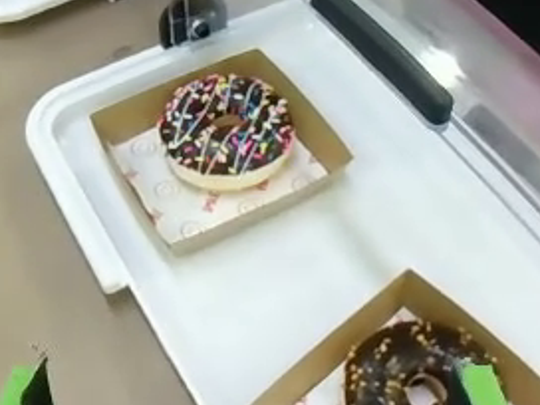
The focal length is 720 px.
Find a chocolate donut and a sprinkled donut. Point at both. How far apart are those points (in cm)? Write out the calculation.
Chocolate donut: at (400, 356), depth ≈ 39.1 cm
Sprinkled donut: at (227, 132), depth ≈ 48.4 cm
Difference across the image ≈ 16.5 cm
Depth difference = 48.4 - 39.1 = 9.3 cm
Straight-line distance = √(difference across the image² + depth difference²) = √(16.5² + 9.3²) = 18.9 cm
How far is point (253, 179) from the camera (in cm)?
47.9
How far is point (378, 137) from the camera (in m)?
0.528
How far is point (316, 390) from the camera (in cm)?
40.5
